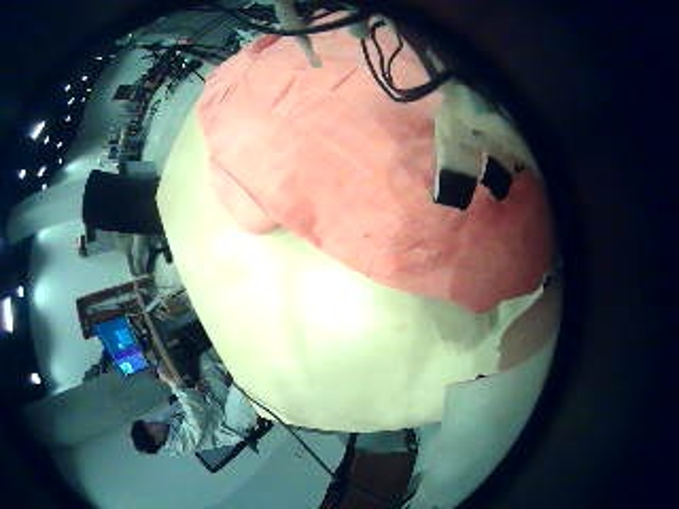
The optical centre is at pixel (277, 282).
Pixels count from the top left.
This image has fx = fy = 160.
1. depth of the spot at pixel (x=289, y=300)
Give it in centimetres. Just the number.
19.7
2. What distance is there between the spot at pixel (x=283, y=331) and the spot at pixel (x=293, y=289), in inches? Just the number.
2.7
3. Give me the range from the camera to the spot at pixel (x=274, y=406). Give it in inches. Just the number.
11.6
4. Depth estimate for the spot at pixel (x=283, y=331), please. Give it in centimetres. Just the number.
21.9
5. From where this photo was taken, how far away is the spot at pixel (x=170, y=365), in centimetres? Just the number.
78.4
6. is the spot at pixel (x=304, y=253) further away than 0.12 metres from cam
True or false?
True.
